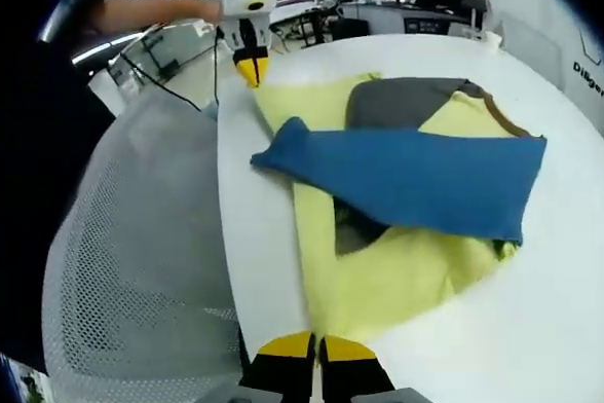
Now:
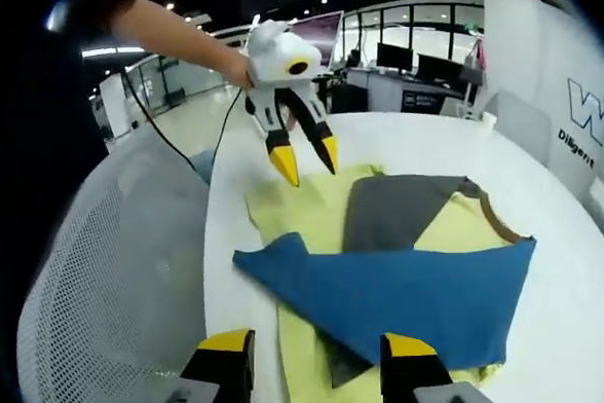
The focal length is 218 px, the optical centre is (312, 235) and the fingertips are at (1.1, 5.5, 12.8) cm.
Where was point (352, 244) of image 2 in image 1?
[355, 128]
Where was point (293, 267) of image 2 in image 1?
[300, 148]
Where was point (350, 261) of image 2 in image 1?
[354, 137]
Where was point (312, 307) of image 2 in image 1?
[322, 178]
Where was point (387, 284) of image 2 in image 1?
[392, 156]
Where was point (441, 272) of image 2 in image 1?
[446, 151]
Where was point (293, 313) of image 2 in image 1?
[307, 186]
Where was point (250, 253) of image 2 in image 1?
[264, 151]
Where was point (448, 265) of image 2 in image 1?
[454, 148]
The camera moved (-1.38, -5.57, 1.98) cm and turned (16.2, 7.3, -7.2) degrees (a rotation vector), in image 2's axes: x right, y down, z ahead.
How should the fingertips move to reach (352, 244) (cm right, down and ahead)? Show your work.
Same point in image 1: (355, 128)
Lens distortion: too large to triangulate
Depth ≈ 23.4 cm
Right of the camera = (x − centre x) × depth / focal length = (352 − 312) × 23.4 / 218 = 4.3 cm
Down from the camera = (y − centre y) × depth / focal length = (244 − 235) × 23.4 / 218 = 1.0 cm
Offset = (right, down, depth) − fingertips = (4.3, 1.0, 23.4) − (1.1, 5.5, 12.8) = (3.2, -4.5, 10.6) cm
If I closed now, would that point be between the fingertips? no
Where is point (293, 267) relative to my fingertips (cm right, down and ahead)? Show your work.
Same point in image 1: (300, 148)
Lens distortion: too large to triangulate
Depth ≈ 21.0 cm
Right of the camera = (x − centre x) × depth / focal length = (293 − 312) × 21.0 / 218 = -1.8 cm
Down from the camera = (y − centre y) × depth / focal length = (267 − 235) × 21.0 / 218 = 3.1 cm
Offset = (right, down, depth) − fingertips = (-1.8, 3.1, 21.0) − (1.1, 5.5, 12.8) = (-2.9, -2.4, 8.2) cm
If I closed now, would that point be between the fingertips? no
